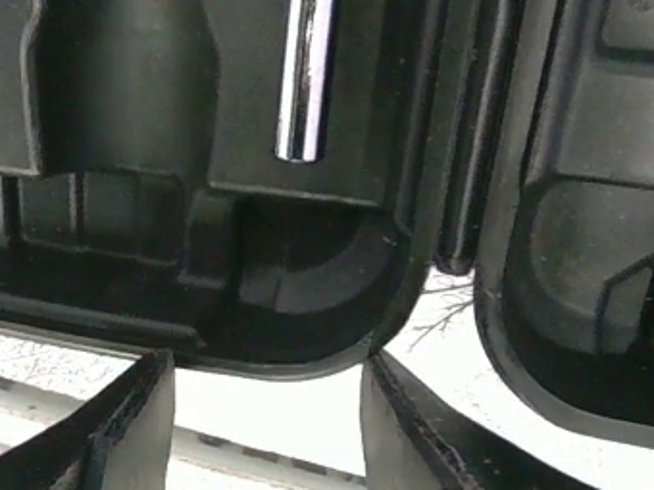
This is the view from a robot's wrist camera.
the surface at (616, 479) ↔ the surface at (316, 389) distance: 7 cm
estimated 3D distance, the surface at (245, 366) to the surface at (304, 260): 3 cm
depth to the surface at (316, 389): 18 cm
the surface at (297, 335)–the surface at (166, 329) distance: 3 cm
